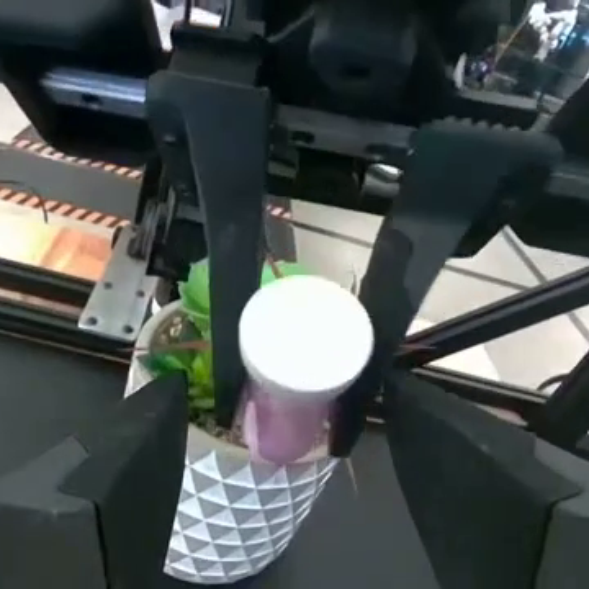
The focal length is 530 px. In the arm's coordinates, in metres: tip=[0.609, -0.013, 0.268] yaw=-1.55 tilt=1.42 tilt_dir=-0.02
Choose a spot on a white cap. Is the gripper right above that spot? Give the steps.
White cap: at (308, 341)
Spot straight below the gripper: (289, 391)
Gap right in the image ≈ -0.002 m
Gap up in the image ≈ -0.004 m
Image right, in the arm's axes = (cos(yaw), sin(yaw)) = (cos(-1.55), sin(-1.55)) = (0.021, -1.000)
Image up, in the arm's axes = (-sin(yaw), cos(yaw)) = (1.000, 0.021)
Move = gap right · image right + gap up · image up = -0.002 · (0.021, -1.000) + (-0.004) · (1.000, 0.021) = (-0.004, 0.002) m
Target = tip + move = (0.609, -0.013) + (-0.004, 0.002) = (0.605, -0.011) m
Distance to move = √((-0.004)² + 0.002²) = 0.004 m
Lined up (within 0.02 m)? 0.004 < 0.02, so yes
